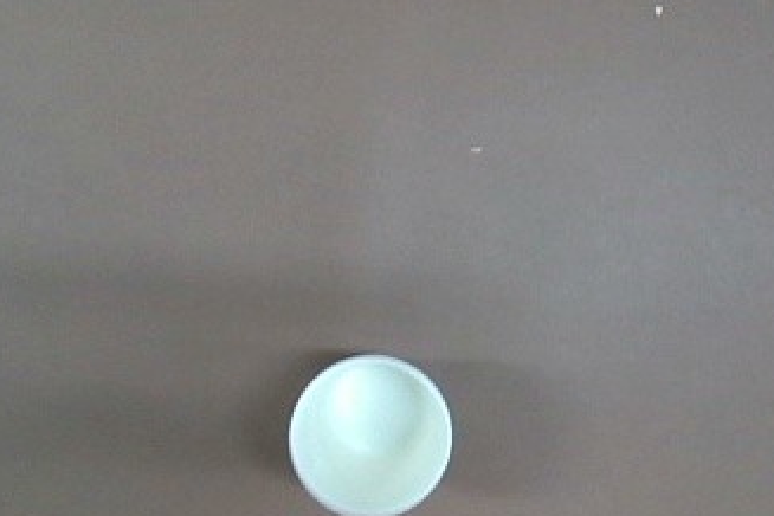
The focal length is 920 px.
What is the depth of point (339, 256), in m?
0.506
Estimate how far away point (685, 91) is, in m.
0.507
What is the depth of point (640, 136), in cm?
50.7
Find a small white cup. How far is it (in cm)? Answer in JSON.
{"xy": [370, 422], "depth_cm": 43.3}
